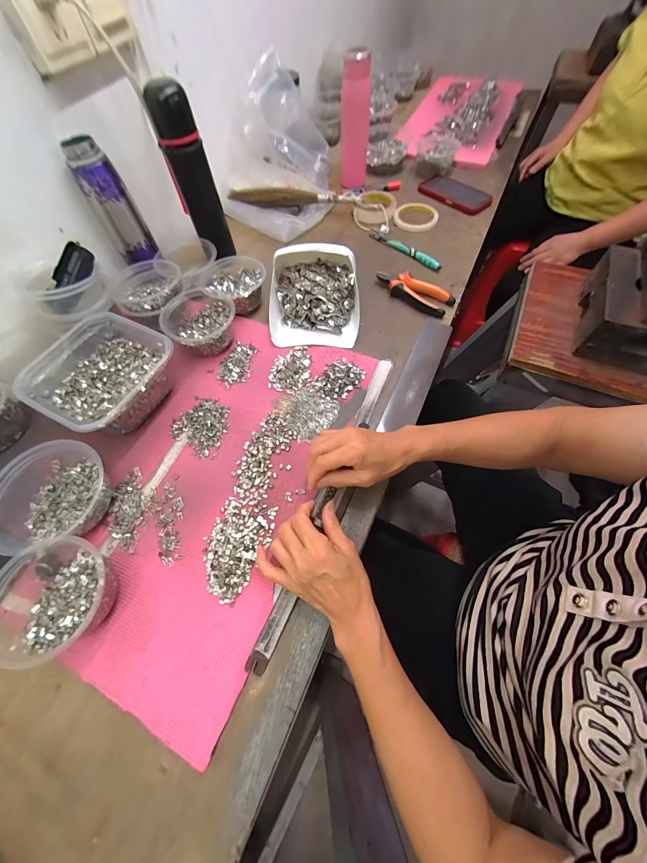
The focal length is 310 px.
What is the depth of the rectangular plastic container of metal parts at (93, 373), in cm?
46.0
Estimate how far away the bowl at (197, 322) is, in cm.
51.6
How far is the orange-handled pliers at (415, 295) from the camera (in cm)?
56.9
